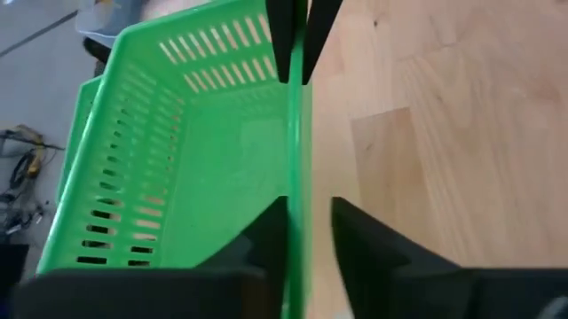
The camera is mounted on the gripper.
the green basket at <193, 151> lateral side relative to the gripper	left
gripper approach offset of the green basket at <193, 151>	86 millimeters
